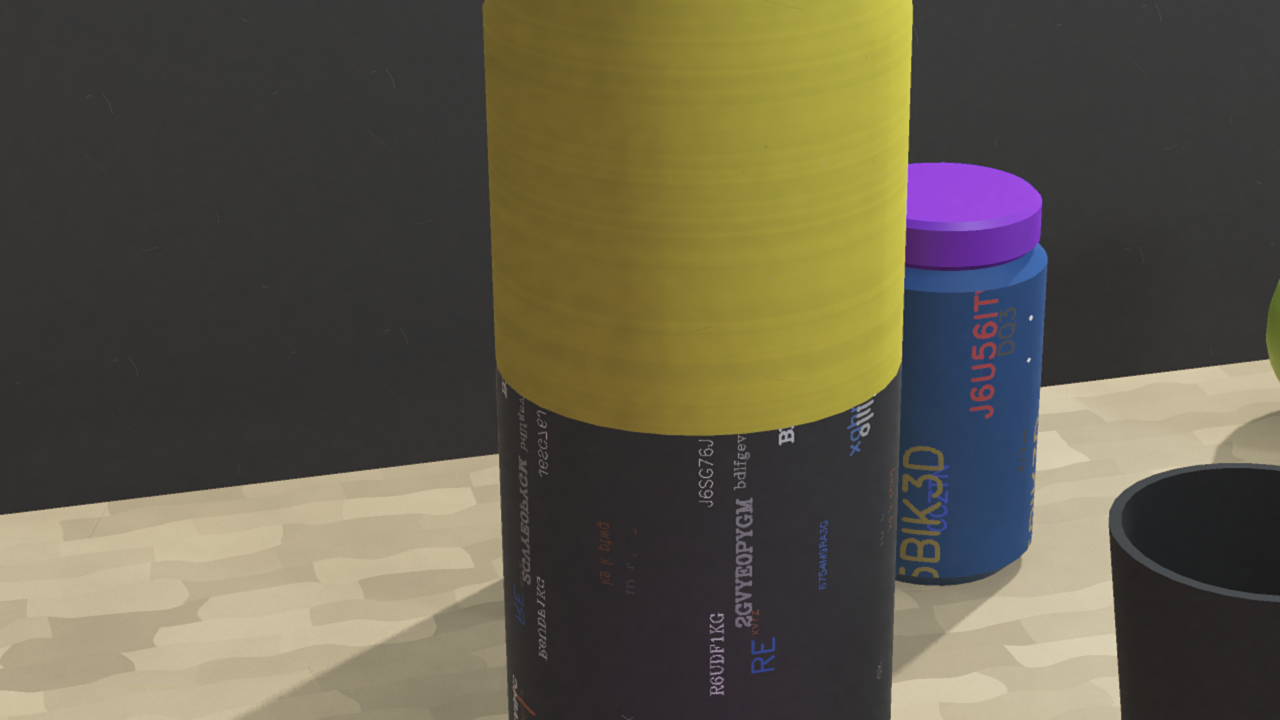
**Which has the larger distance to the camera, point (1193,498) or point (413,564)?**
Point (413,564)

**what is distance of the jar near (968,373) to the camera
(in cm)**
Around 73.7 centimetres

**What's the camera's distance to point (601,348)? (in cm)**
Around 50.2 centimetres

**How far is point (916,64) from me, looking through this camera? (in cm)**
Around 96.8 centimetres

